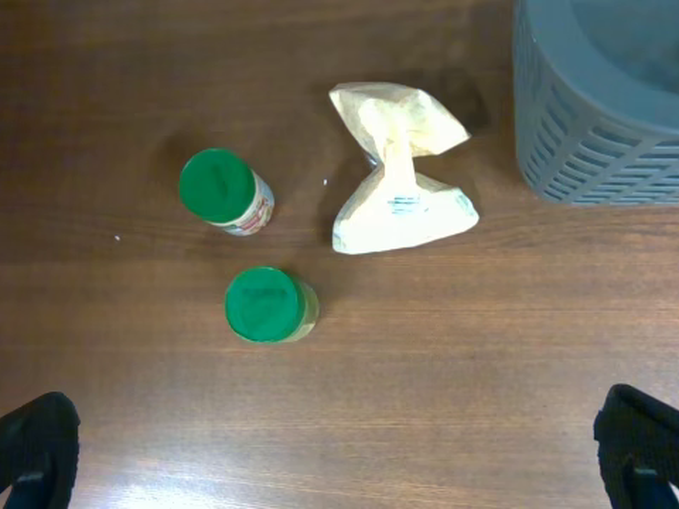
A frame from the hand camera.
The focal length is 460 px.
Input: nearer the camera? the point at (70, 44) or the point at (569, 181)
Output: It's the point at (569, 181).
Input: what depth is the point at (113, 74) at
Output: Depth: 57 centimetres.
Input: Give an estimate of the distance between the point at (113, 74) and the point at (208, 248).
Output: Looks like 26 centimetres.
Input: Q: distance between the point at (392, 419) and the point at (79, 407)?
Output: It comes to 34 centimetres.
